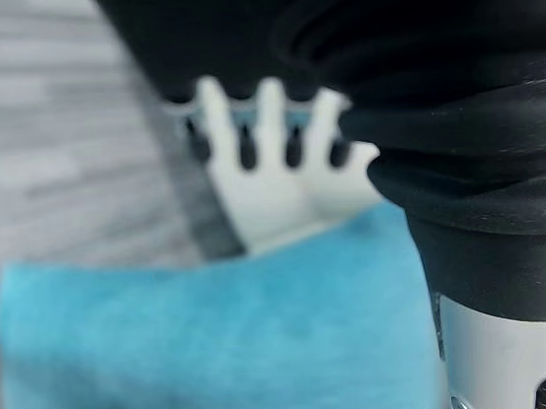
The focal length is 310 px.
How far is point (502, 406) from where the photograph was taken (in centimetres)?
9.5

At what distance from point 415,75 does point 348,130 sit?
0.071 ft

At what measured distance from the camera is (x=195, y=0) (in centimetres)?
6.8

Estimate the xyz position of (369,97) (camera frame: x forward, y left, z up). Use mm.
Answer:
(74, -23, 25)

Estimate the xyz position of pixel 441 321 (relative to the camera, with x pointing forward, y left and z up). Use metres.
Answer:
(0.103, -0.058, -0.041)

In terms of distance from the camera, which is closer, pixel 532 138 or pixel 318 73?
pixel 532 138

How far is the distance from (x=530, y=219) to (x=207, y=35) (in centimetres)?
8.5

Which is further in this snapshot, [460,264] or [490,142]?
[460,264]

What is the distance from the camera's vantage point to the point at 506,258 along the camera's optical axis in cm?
7.6

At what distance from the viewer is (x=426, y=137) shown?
0.216ft

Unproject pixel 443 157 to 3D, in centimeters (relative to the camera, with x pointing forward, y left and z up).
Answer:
(7.1, -3.9, 1.1)

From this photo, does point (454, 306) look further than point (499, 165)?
Yes

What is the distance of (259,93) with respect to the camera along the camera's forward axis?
0.104 meters

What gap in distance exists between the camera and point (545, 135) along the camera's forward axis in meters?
0.056

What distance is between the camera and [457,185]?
71mm

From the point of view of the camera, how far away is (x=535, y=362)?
0.085m

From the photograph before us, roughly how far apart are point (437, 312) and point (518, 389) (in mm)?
31

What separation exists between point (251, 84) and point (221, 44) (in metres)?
0.019

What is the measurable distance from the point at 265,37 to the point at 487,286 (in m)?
0.087

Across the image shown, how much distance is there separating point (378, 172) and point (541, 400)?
0.092 metres

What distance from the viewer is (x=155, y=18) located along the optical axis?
7.4 cm
